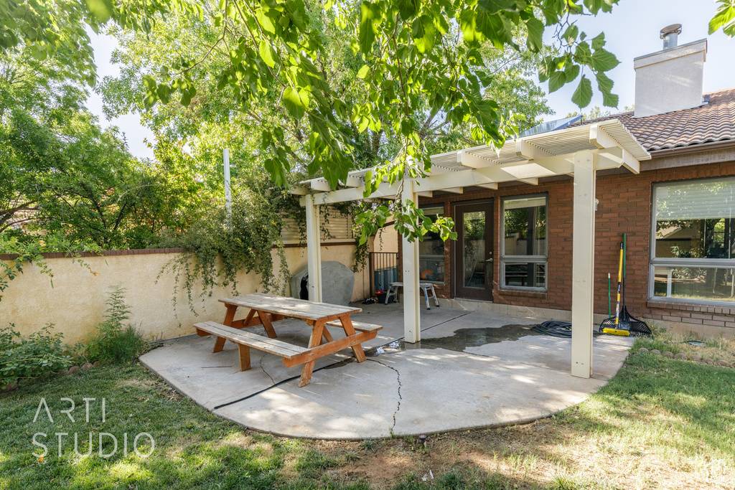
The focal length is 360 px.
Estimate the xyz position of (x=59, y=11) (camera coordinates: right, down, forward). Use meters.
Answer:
(-2.73, -2.07, 3.15)

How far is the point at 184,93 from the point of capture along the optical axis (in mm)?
2158

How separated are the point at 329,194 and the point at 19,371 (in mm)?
4814

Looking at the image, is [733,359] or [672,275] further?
[672,275]

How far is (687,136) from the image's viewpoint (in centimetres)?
545

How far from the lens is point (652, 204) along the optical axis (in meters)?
5.84

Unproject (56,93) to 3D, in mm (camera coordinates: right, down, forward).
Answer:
(-6221, -3028, 7102)

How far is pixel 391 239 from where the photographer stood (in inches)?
460

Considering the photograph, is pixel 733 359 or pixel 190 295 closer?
pixel 733 359

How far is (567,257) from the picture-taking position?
6668 millimetres

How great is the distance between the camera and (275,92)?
680 centimetres

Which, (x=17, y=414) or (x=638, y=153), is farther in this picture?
(x=638, y=153)

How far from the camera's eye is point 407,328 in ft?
18.2

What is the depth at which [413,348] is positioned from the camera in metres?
5.27

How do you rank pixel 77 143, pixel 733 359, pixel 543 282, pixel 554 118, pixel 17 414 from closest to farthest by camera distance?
pixel 17 414 < pixel 733 359 < pixel 77 143 < pixel 543 282 < pixel 554 118

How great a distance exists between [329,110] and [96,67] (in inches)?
129

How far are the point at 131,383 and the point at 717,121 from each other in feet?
31.0

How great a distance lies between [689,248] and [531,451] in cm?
506

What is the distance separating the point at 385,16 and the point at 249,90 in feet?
3.11

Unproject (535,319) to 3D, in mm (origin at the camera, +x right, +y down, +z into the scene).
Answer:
(3277, 1453, 6914)

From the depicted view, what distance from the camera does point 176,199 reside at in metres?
6.55

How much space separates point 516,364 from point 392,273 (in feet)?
20.1

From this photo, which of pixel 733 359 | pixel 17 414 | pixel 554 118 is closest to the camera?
pixel 17 414
